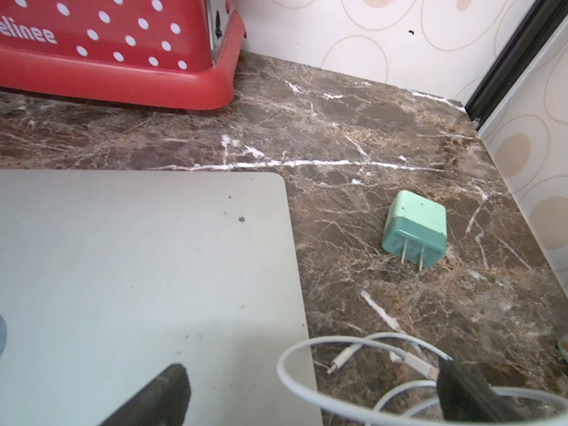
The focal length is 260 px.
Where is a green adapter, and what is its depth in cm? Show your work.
Position in the image: (415, 231)
Edges: (407, 260), (427, 199)
Size in the image = sqrt((427 - 407)**2 + (260 - 199)**2) = 64 px
Actual size ~ 4.9 cm
Distance = focal length * actual size / size in the image = 260 * 4.9 / 64 = 19.9 cm
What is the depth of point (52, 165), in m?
0.187
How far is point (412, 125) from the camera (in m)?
0.315
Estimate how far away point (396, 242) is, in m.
0.191
